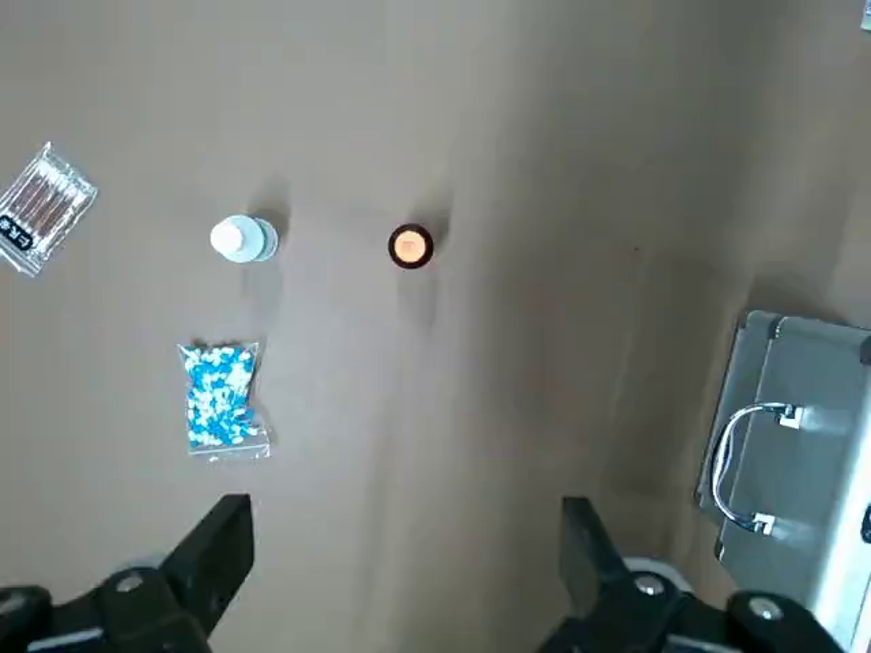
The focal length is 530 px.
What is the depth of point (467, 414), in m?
0.618
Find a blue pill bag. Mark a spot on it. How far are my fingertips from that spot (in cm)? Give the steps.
Where the fingertips would meet: at (409, 505), depth ≈ 15.6 cm
Blue pill bag: at (225, 429), depth ≈ 60.4 cm
Ahead = object depth - fingertip depth = 60.4 - 15.6 = 44.8 cm
Right of the fingertips ≈ -23.6 cm
Down from the fingertips ≈ 5.9 cm
Distance = √(ahead² + right² + down²) = √(44.8² + (-23.6)² + 5.9²) = 51.0 cm
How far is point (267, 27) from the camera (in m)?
0.545
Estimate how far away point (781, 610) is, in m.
0.088
